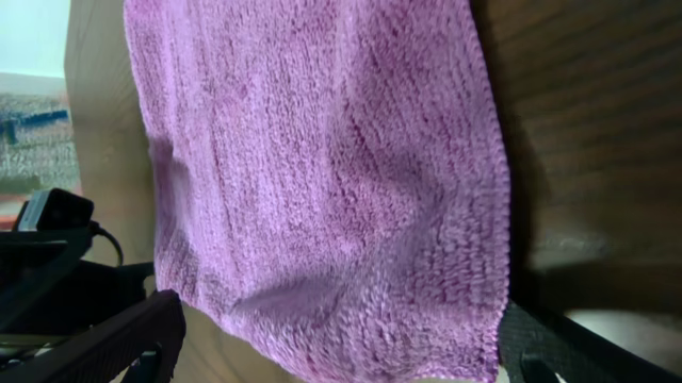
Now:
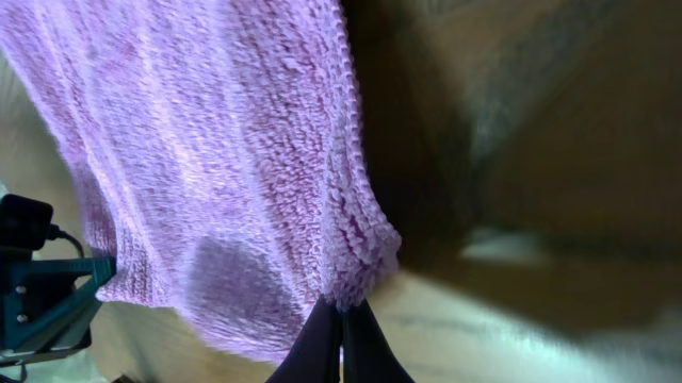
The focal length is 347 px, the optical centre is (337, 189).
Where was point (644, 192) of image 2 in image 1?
out of view
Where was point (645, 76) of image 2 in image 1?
out of view
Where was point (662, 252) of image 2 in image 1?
out of view
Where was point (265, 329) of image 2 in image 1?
out of view
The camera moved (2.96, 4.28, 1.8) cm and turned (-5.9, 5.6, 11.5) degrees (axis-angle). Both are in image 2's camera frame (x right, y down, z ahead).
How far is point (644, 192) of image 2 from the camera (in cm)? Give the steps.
Match in image 1: out of view, so can't triangulate
Estimated depth ≈ 6.0 cm
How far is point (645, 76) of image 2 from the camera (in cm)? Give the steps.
Match in image 1: out of view, so can't triangulate
Estimated depth ≈ 5.5 cm
